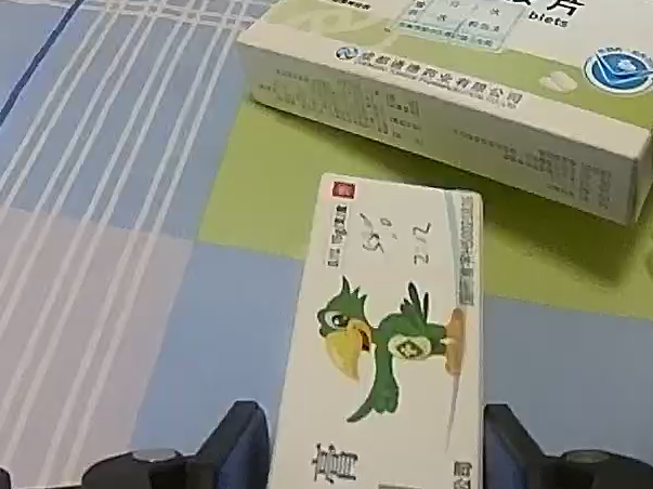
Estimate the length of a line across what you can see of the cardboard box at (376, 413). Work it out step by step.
Physical size ≈ 3.7 cm
Opposite edges: (279, 404), (481, 424)
Apparent size = √((481 − 279)² + (424 − 404)²) = 203 px
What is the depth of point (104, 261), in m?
0.201
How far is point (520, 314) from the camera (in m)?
0.206
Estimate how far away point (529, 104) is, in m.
0.194
